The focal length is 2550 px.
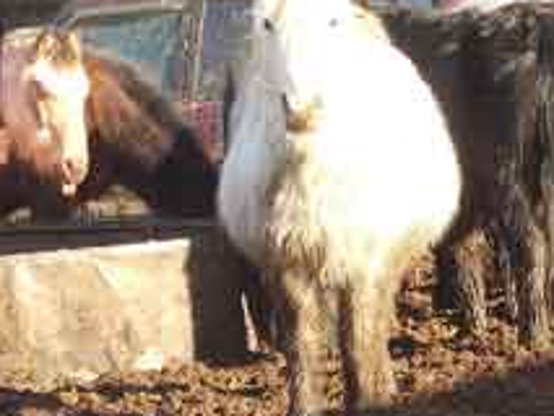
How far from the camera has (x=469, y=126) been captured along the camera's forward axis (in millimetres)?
10707

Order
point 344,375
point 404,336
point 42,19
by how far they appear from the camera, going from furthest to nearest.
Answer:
point 42,19 → point 404,336 → point 344,375

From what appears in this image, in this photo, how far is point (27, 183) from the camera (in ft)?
35.7

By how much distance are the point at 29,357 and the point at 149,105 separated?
138 centimetres

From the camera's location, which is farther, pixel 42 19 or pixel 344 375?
pixel 42 19

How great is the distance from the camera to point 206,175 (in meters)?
11.2

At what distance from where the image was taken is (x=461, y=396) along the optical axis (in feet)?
31.6

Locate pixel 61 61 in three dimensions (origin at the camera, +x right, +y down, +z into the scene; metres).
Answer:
(-0.89, -0.60, 10.50)

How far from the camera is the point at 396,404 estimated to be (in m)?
9.45

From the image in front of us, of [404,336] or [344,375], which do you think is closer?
[344,375]

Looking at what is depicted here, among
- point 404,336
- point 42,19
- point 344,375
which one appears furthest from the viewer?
point 42,19

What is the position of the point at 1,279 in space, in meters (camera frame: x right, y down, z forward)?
(-1.11, 0.29, 10.27)

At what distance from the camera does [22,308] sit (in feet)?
33.8

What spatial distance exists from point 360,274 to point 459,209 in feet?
4.47

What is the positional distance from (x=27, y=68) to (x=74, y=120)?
293mm

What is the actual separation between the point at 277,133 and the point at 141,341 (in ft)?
5.69

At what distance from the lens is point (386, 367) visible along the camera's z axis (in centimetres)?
936

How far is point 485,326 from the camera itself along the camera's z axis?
11152mm

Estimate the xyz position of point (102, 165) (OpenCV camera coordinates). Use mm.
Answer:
(-758, -187, 11075)

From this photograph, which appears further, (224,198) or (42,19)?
(42,19)

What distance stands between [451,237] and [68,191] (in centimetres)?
162

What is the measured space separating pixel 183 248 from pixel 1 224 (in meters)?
1.23

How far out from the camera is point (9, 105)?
10509 mm
